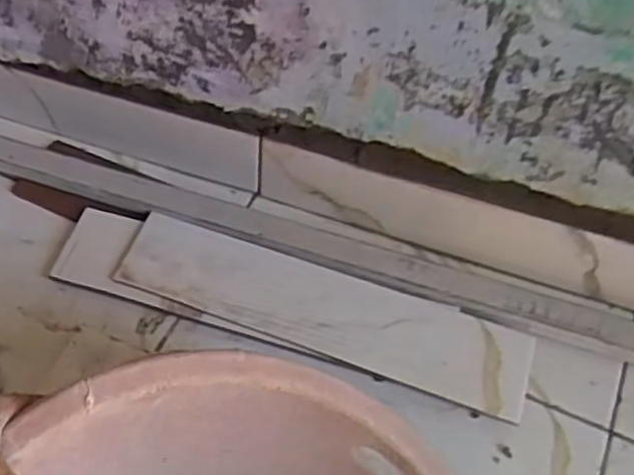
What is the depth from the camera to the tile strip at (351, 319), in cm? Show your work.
Edges: (129, 244), (527, 385)
Actual size parallel to the image plane ≈ 40.8 cm
Apparent size = √((527 − 129)² + (385 − 244)²) = 422 px
Focal length ≈ 720 px
Distance from the camera = focal length × actual size / apparent size = 720 × 40.8 / 422 = 69.6 cm
